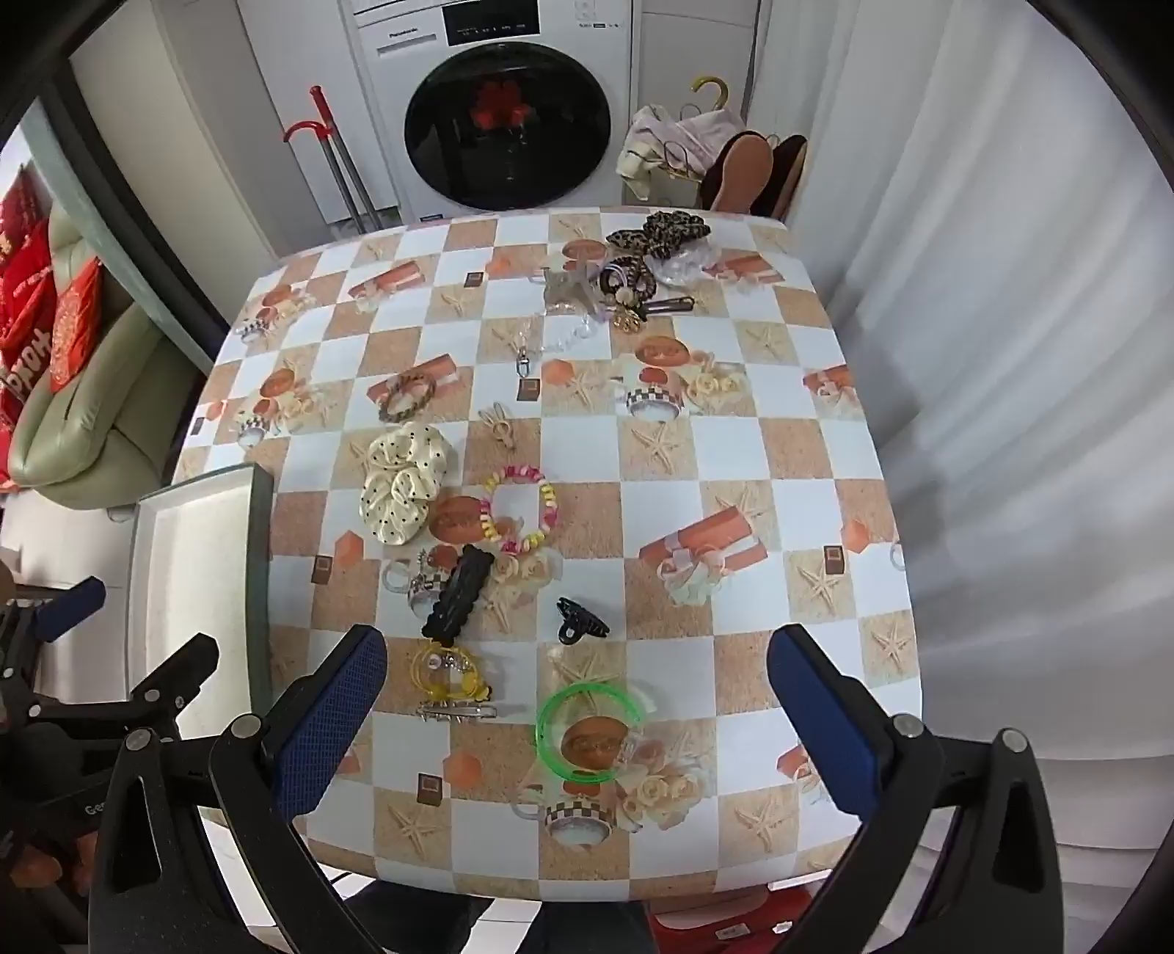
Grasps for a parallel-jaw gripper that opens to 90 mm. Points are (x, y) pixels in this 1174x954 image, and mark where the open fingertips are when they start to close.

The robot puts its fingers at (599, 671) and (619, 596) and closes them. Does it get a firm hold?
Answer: No

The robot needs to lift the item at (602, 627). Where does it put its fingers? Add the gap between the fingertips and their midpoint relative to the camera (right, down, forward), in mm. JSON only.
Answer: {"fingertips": [[565, 662], [588, 588]], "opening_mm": 58, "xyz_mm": [1, 91, 325]}

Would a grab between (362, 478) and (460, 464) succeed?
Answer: Yes

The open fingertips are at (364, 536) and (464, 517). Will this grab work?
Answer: No

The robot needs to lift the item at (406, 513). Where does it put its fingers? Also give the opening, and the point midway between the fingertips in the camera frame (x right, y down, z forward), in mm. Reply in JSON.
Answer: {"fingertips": [[364, 477], [454, 500]], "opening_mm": 90, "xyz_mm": [-139, -10, 356]}

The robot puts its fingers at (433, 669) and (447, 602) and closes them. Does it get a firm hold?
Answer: No

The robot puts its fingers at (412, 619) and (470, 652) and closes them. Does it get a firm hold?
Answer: Yes

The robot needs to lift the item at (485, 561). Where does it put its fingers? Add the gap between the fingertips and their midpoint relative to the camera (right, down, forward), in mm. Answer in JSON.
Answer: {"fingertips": [[420, 612], [470, 636]], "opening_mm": 45, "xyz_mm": [-100, 94, 329]}

